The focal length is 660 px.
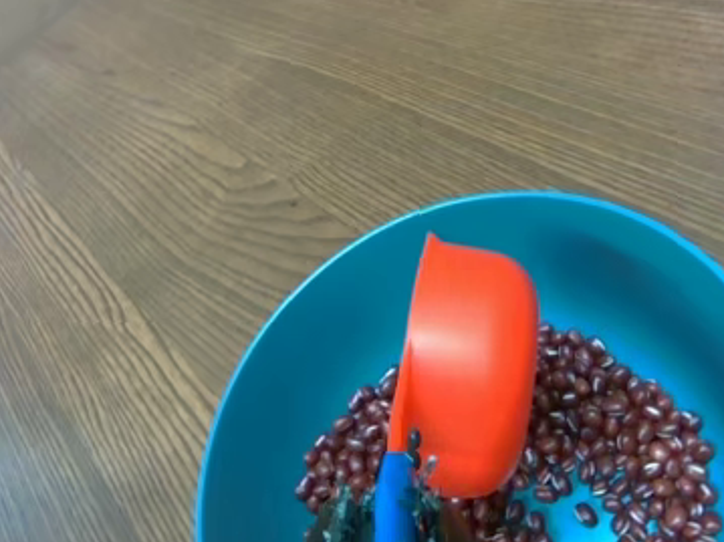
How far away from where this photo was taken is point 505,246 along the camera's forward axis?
228 mm

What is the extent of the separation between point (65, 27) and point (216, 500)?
722 mm

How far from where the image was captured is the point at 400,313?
0.821 ft

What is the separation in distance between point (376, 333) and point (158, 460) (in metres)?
0.170

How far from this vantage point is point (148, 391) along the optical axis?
0.384 meters

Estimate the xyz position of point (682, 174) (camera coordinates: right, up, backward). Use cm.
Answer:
(15.9, 4.8, -31.4)

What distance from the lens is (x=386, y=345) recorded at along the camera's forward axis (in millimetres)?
255

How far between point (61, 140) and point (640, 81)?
49.3 cm

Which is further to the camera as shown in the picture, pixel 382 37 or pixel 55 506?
pixel 382 37

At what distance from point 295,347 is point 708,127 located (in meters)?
0.241

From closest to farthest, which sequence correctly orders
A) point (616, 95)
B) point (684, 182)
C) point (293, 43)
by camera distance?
point (684, 182)
point (616, 95)
point (293, 43)

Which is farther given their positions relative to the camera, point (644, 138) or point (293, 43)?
point (293, 43)

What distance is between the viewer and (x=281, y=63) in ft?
1.742

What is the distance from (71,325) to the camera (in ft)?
1.479

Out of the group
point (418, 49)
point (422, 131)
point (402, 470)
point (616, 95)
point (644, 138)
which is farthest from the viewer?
point (418, 49)

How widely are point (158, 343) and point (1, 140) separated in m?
0.384

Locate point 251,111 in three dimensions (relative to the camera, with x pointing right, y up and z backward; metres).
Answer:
(-0.082, 0.120, -0.508)

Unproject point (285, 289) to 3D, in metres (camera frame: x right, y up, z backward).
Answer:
(-0.043, -0.011, -0.384)

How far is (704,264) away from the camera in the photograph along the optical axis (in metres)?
0.170

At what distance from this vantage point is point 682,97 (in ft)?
1.120

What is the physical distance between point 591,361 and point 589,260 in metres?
0.038

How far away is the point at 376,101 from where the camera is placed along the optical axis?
45.1 cm

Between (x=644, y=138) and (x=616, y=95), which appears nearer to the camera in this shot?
(x=644, y=138)
